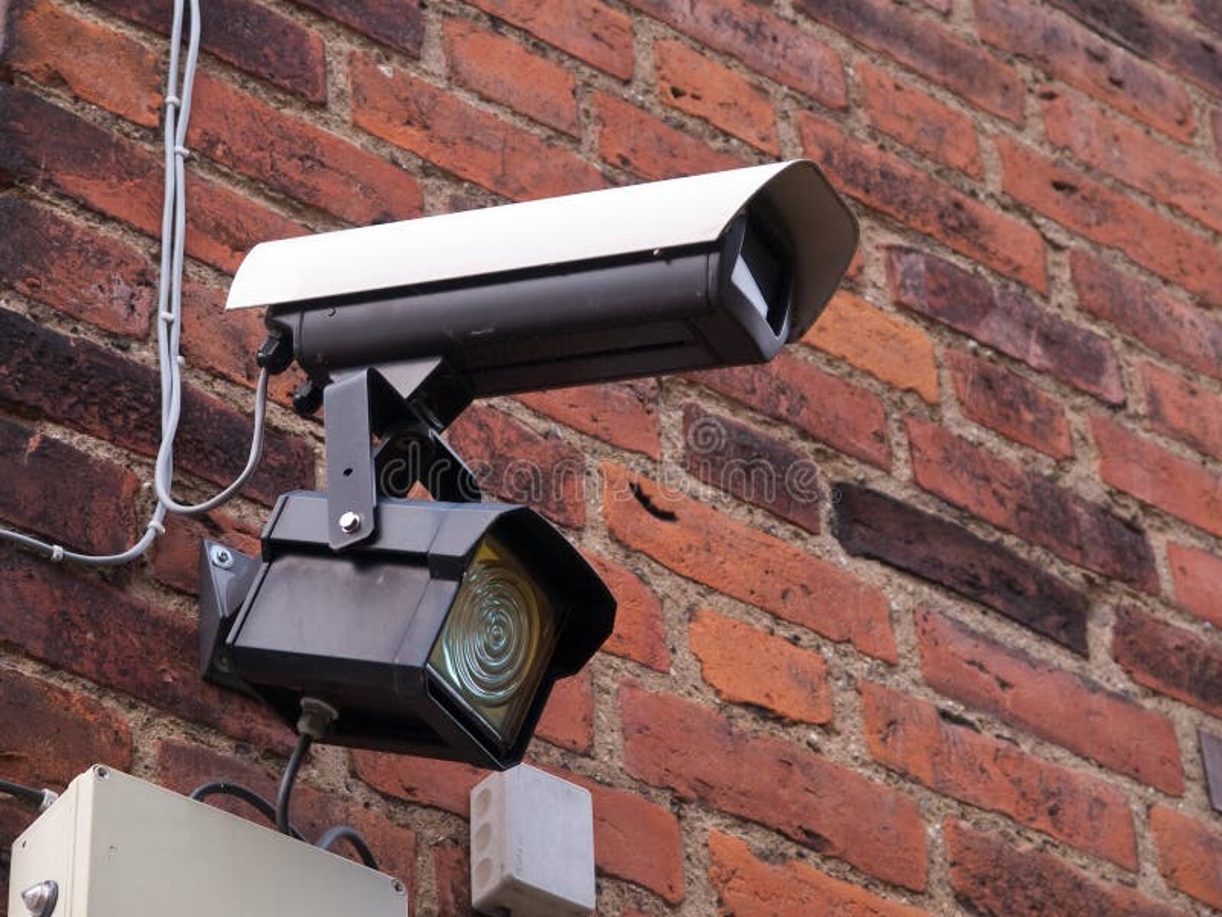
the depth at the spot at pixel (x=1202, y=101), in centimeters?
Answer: Maybe 290.4 centimeters.
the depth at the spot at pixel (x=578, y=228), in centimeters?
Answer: Maybe 179.7 centimeters.
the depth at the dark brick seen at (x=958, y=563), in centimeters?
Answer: Maybe 239.9 centimeters.
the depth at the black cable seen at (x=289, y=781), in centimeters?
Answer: Maybe 184.5 centimeters.
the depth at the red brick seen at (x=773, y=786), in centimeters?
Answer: Maybe 219.5 centimeters.
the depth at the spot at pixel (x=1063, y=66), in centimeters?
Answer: Maybe 279.4 centimeters.
